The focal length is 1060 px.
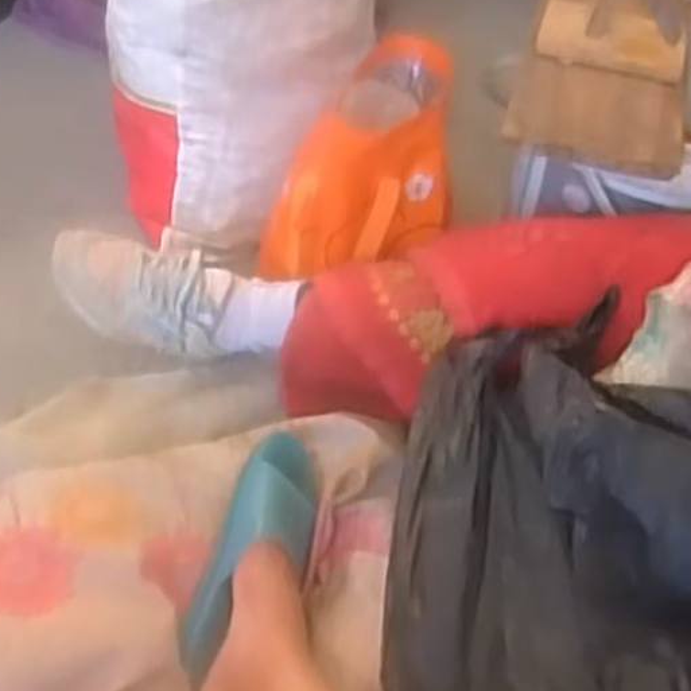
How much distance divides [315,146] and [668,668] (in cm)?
57.4

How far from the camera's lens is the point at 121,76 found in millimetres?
1229

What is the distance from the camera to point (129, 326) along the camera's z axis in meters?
1.04

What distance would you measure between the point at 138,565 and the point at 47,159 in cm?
66.6

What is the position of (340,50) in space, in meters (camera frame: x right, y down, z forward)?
(-0.006, -0.351, 1.231)

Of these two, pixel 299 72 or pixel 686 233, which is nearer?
pixel 686 233

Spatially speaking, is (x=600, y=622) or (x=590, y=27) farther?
(x=590, y=27)

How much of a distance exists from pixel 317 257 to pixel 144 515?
0.33 m

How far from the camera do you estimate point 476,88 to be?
158.2cm

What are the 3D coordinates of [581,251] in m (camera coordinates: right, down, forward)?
(0.212, -0.086, 0.966)

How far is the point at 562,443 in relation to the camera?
79.8 cm

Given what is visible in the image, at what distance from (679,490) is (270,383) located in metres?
0.48

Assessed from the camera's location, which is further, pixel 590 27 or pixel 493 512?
pixel 590 27

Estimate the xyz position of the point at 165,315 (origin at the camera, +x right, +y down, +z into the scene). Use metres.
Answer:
(-0.181, -0.030, 1.049)

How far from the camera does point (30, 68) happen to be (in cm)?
147.9

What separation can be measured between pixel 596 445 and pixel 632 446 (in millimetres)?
25

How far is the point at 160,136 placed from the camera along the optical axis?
4.036 feet

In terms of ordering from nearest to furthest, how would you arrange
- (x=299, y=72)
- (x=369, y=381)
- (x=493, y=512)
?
(x=493, y=512) → (x=369, y=381) → (x=299, y=72)

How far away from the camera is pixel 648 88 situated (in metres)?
1.03

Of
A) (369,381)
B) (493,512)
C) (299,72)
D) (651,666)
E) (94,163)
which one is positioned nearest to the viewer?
(651,666)

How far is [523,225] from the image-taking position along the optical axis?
1.01 m

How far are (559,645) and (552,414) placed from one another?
6.47 inches

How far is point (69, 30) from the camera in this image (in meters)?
1.53
